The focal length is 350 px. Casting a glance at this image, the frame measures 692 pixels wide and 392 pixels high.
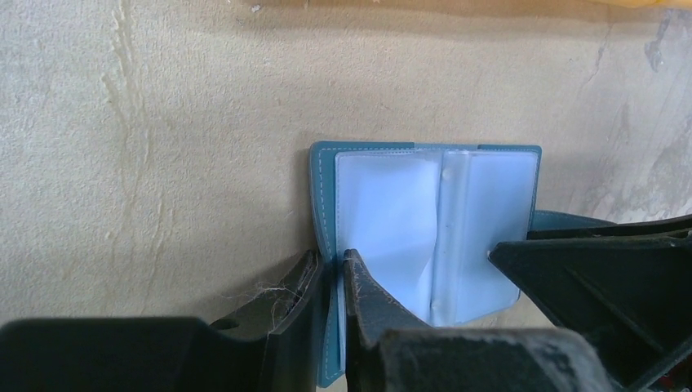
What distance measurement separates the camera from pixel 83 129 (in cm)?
10.5

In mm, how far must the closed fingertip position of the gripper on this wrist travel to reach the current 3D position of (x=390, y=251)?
31

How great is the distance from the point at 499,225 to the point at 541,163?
6.3 centimetres

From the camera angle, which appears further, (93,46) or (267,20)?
(267,20)

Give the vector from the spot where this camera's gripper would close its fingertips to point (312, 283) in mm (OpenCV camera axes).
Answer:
(-4, 0, -45)

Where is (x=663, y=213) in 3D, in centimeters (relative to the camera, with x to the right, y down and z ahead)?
(31.1, 1.4, 34.5)

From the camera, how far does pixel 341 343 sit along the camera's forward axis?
6.09 inches

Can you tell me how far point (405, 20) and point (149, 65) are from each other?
4.17 inches

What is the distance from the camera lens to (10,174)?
0.322 feet

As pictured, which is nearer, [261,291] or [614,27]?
[261,291]

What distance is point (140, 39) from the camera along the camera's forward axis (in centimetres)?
10.8

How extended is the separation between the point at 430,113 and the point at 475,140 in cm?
3.6

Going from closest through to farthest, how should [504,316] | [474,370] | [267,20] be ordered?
[474,370], [267,20], [504,316]

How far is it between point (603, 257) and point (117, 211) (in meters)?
0.193

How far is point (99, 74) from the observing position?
0.104m

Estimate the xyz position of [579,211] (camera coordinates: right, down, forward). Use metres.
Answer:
(0.172, 0.009, 0.262)

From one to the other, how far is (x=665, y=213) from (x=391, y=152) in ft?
1.168

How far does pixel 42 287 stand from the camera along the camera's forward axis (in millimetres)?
106

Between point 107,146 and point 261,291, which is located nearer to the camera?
point 107,146

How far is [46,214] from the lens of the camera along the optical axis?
103 millimetres

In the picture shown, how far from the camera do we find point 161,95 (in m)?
0.114

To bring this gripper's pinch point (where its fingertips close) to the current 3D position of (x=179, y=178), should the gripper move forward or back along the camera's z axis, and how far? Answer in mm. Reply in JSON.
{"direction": "back", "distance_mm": 28}

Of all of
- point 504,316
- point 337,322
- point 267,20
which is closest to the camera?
point 267,20

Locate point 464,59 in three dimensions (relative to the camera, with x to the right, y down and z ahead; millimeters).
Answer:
(58, -71, 178)

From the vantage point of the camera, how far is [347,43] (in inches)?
5.65

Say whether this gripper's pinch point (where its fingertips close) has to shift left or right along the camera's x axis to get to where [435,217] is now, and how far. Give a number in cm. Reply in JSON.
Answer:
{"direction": "right", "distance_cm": 5.0}

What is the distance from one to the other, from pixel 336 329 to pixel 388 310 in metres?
0.080
